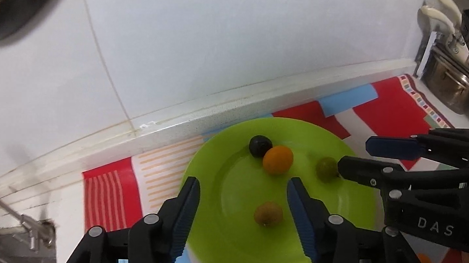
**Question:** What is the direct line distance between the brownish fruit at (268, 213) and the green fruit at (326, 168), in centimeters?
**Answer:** 8.5

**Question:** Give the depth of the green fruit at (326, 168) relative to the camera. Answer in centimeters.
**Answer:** 21.0

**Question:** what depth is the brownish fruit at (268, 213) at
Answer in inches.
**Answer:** 7.0

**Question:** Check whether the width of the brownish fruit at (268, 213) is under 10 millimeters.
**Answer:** No

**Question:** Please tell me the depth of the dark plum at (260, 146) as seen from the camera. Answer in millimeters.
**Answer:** 234

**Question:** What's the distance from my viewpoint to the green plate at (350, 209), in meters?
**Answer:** 0.186

